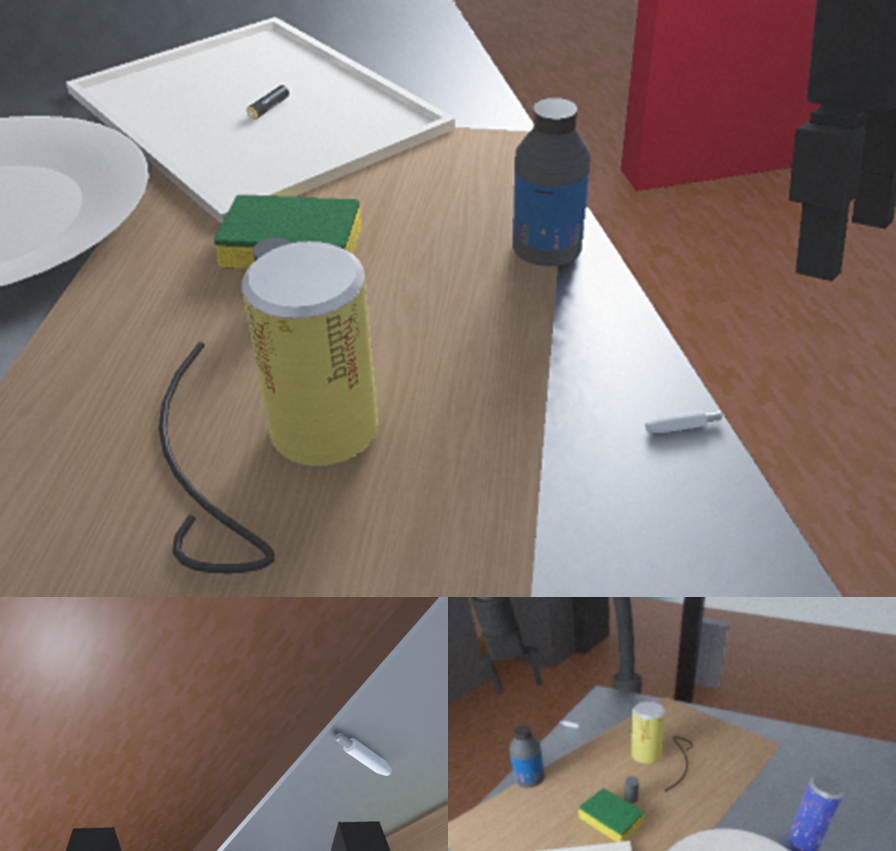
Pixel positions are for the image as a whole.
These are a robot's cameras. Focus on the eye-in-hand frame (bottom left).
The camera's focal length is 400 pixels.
The plug at (364, 755) is to the right of the end effector, true?
A) Yes
B) No
Answer: A) Yes
How far does the arm still need to advance before the fingertips are even with the plug at (364, 755)?
A) 23 mm
B) 93 mm
C) 47 mm
D) 188 mm
Answer: B) 93 mm
